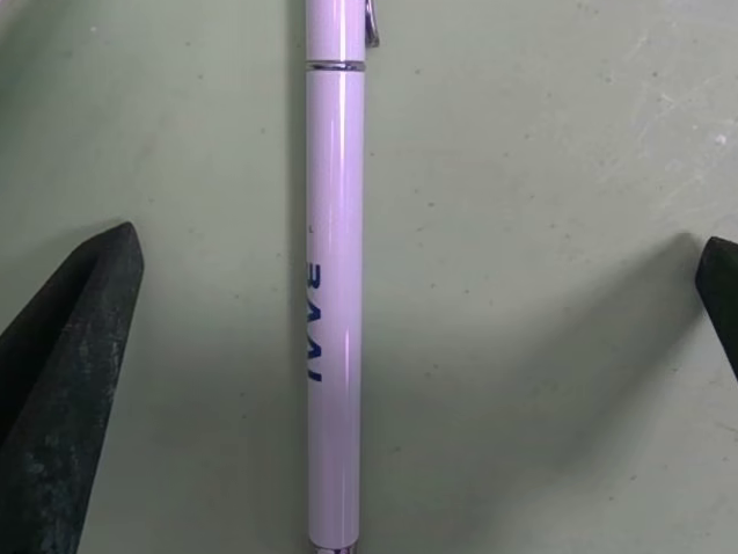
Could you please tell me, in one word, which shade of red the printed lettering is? Blue
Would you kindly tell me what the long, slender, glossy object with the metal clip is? It is a pen.
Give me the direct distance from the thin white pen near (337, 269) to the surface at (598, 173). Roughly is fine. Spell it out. two inches
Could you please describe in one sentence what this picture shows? A pale pinkish-white pen with dark lettering lies on a plain greenish-grey surface between two dark gripper fingers.
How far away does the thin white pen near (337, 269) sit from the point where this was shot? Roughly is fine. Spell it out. five inches
